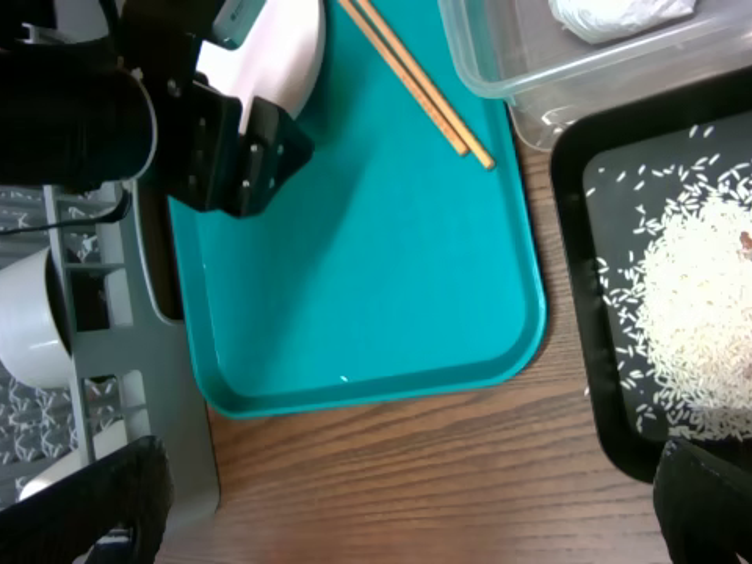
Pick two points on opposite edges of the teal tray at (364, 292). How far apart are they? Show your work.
Actual size ≈ 26.0 cm
Edges: (327, 51), (378, 400)
Size in pixels = √((378 - 327)² + (400 - 51)²) = 353 px
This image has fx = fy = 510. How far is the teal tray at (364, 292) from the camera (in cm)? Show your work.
Distance from the camera = focal length × actual size / size in pixels = 510 × 26.0 / 353 = 37.6 cm
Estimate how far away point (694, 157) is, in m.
0.267
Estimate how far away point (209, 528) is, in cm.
45.1
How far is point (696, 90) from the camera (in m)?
0.237
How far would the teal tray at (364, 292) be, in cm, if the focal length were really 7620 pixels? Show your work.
Distance from the camera = focal length × actual size / size in pixels = 7620 × 26.0 / 353 = 561.2 cm
